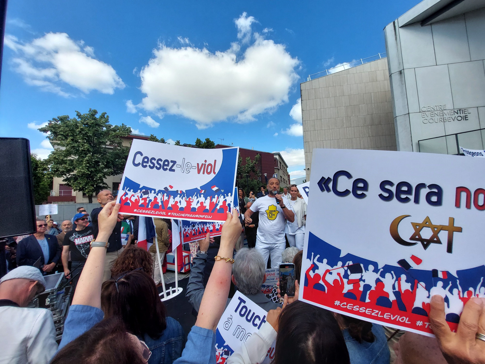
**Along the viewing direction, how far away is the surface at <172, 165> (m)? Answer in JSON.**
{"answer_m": 2.08}

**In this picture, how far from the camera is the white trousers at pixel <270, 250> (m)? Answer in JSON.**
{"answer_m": 3.38}

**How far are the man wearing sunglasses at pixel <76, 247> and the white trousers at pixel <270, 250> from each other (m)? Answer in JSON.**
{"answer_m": 2.31}

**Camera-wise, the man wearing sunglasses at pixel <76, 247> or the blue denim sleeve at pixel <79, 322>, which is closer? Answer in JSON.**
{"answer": "blue denim sleeve"}

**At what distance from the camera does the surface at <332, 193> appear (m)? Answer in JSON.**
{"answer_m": 1.13}

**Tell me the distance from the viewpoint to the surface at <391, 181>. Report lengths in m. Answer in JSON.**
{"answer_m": 1.08}

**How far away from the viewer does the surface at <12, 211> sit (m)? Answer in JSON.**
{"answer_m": 1.41}

